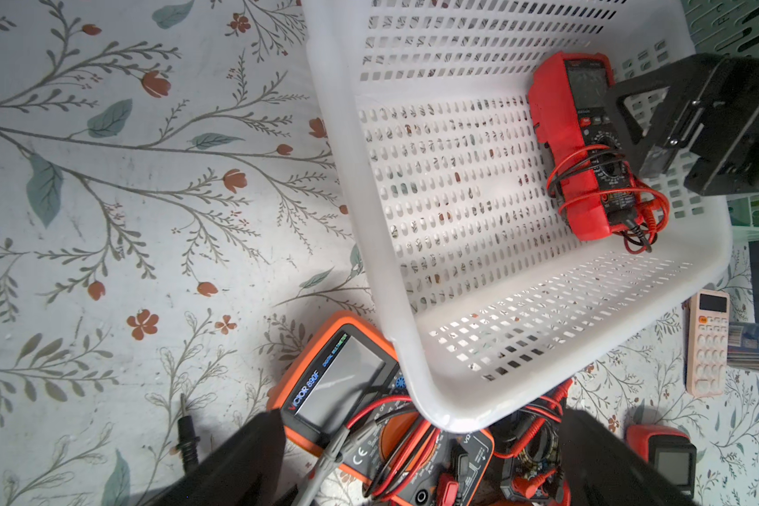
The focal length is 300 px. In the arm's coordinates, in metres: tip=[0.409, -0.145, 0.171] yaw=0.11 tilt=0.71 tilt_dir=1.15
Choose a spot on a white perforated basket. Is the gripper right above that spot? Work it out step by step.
White perforated basket: at (453, 401)
Where the gripper would land: (349, 360)
Error right in the image ≈ 0.044 m
Error up in the image ≈ -0.013 m
Image right, in the arm's axes = (cos(yaw), sin(yaw)) = (cos(0.11), sin(0.11)) = (0.994, 0.110)
Image up, in the arm's axes = (-sin(yaw), cos(yaw)) = (-0.110, 0.994)
Move = error right * image right + error up * image up = 0.044 * (0.994, 0.110) + (-0.013) * (-0.110, 0.994) = (0.045, -0.008) m
New position = tip + move = (0.409, -0.145) + (0.045, -0.008) = (0.454, -0.153) m
Distance to move = sqrt(0.045^2 + (-0.008)^2) = 0.046 m
Lined up (within 0.02 m)? 0.046 >= 0.02, so no
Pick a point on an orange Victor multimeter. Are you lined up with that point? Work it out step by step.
Orange Victor multimeter: at (342, 383)
Where the gripper would land: (349, 360)
Error right in the image ≈ -0.005 m
Error up in the image ≈ -0.014 m
Image right, in the arm's axes = (cos(yaw), sin(yaw)) = (cos(0.11), sin(0.11)) = (0.994, 0.110)
Image up, in the arm's axes = (-sin(yaw), cos(yaw)) = (-0.110, 0.994)
Move = error right * image right + error up * image up = -0.005 * (0.994, 0.110) + (-0.014) * (-0.110, 0.994) = (-0.003, -0.014) m
New position = tip + move = (0.409, -0.145) + (-0.003, -0.014) = (0.406, -0.159) m
Distance to move = sqrt((-0.003)^2 + (-0.014)^2) = 0.014 m
Lined up (within 0.02 m)? 0.014 < 0.02, so yes
